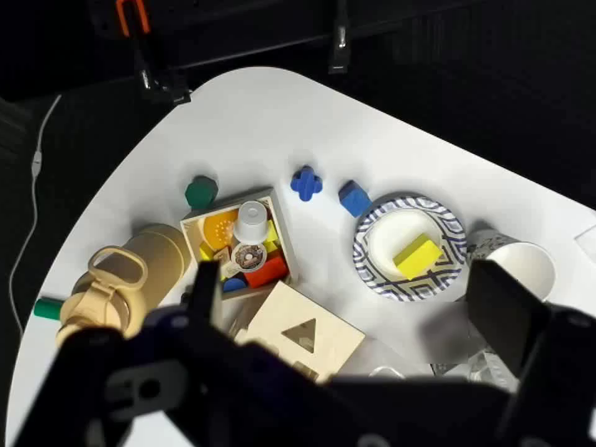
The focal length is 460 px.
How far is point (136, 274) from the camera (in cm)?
52.0
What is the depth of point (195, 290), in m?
0.133
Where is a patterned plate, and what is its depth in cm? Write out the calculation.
Pixel: (403, 289)
Edge pixels: (353, 248), (465, 248)
Size in the image = 465 - 353 = 112 px
Actual size ≈ 15.1 cm
Depth = focal length * actual size / size in the image = 460 * 15.1 / 112 = 62.0 cm
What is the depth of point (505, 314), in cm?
13.3
